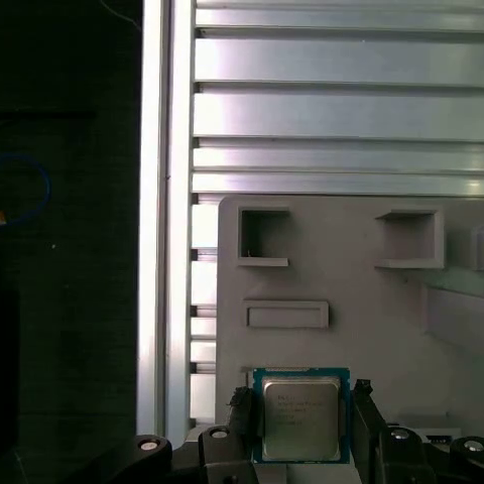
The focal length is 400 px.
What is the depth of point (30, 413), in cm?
112.6
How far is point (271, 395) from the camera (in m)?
0.142
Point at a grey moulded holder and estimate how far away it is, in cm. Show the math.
Position in the image: (413, 227)
Edge pixels: (409, 206), (409, 268)
Size in pixels = 268 − 206 = 62 px
Real size ≈ 3.9 cm
Distance from the camera = focal length × real size ÷ size in pixels = 400 × 3.9 ÷ 62 = 25.2 cm
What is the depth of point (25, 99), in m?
1.143
